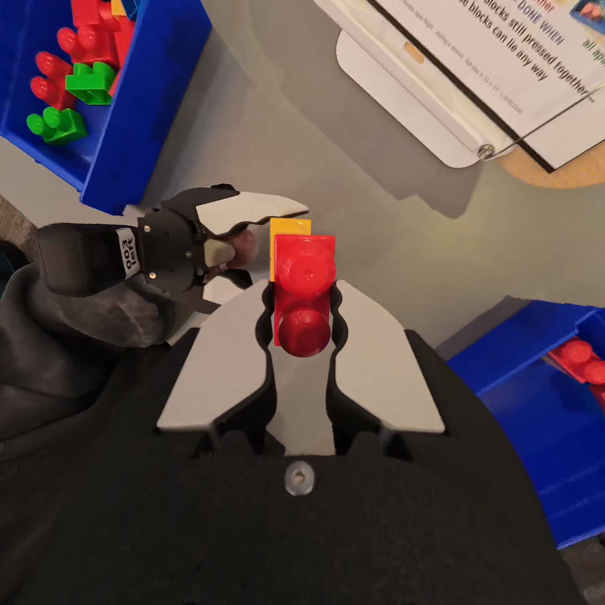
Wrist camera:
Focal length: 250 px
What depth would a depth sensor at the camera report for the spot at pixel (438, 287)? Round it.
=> 35cm
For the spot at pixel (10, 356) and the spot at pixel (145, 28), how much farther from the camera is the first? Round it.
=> 7cm
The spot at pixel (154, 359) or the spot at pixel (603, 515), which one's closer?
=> the spot at pixel (603, 515)
